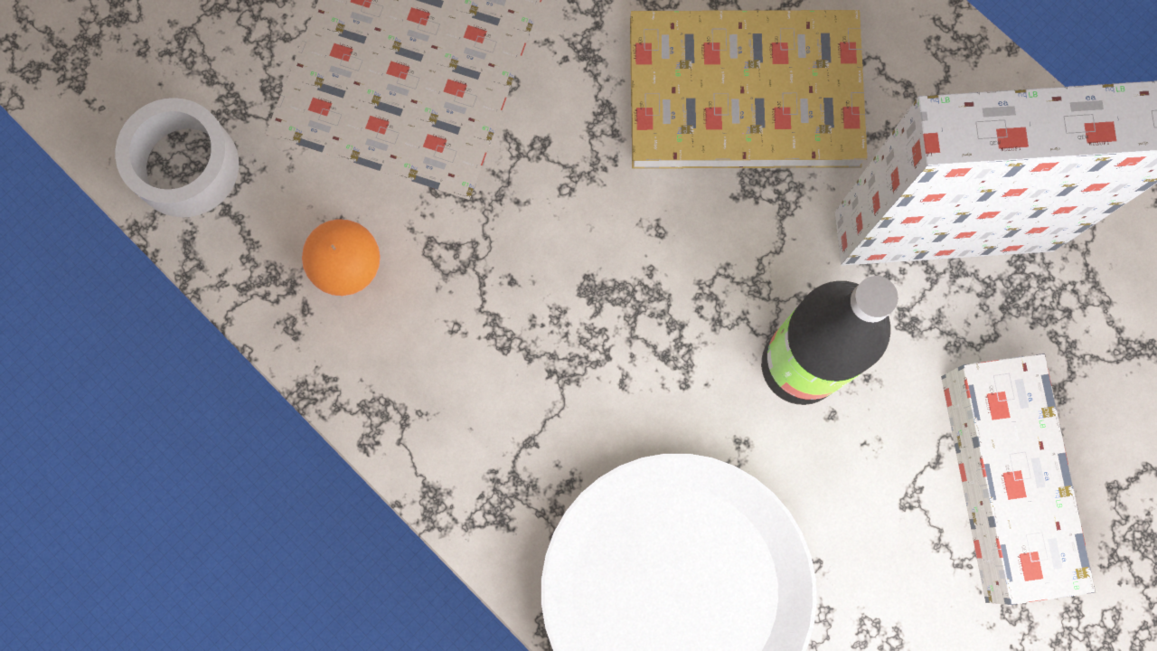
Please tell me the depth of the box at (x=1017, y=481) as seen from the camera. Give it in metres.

1.1 meters

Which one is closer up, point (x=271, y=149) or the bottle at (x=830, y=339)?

the bottle at (x=830, y=339)

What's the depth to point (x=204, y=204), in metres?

1.2 meters

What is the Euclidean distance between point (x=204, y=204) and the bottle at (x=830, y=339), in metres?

0.6 meters

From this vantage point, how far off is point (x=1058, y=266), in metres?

1.2 meters

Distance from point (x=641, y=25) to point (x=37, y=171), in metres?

1.2 meters

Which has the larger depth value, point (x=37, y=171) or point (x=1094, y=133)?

point (x=37, y=171)

